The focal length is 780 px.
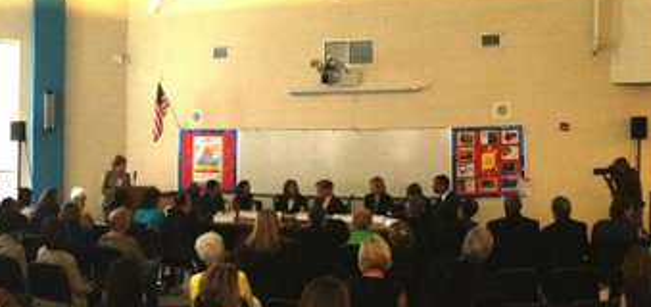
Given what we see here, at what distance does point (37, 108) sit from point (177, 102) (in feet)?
8.49

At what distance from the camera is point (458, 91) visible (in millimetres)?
12763

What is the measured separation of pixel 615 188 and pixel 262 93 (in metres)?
6.03

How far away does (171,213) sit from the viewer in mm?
8924

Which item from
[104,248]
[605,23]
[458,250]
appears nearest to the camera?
[104,248]

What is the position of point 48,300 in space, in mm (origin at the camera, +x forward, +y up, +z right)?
(6180, -1171, -2207)

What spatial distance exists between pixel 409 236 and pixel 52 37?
9.86m

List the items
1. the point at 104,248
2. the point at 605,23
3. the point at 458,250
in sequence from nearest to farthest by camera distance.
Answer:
the point at 104,248 < the point at 458,250 < the point at 605,23

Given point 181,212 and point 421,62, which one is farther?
point 421,62

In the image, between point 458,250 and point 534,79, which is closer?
point 458,250

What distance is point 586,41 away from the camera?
40.4 feet

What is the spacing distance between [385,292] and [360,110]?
833 centimetres

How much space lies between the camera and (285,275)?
616cm

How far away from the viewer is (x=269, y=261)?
6506 mm

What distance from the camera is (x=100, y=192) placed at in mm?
14868

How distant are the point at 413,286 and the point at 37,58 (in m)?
10.5

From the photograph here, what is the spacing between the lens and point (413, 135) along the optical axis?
12920mm

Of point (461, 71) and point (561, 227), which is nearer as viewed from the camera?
point (561, 227)

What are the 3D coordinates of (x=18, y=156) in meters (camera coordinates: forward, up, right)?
(14.19, -0.05, -5.66)

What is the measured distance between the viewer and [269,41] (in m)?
13.7

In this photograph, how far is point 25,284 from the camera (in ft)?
21.2

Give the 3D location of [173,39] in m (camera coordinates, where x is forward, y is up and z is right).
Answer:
(14.49, 2.14, -2.85)

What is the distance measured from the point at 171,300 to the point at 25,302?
108 inches
